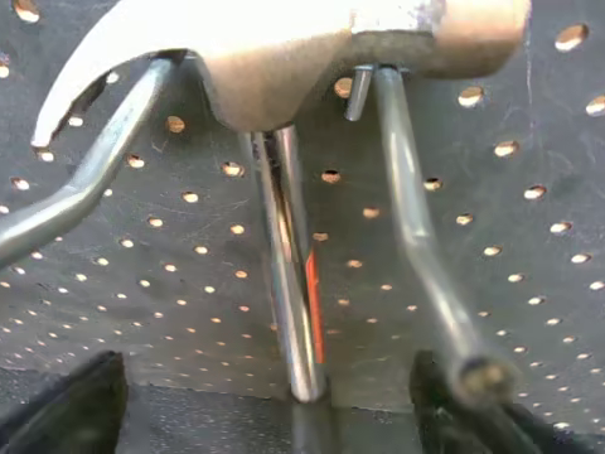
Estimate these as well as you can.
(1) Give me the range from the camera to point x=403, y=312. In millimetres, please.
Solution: 167 mm.
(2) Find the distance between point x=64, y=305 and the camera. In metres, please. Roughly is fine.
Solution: 0.18 m.
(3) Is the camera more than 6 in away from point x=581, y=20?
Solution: No.
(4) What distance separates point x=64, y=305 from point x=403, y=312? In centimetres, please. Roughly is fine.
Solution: 15 cm.
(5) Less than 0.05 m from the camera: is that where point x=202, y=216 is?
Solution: No.
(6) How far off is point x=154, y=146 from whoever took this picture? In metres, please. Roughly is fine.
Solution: 0.11 m.
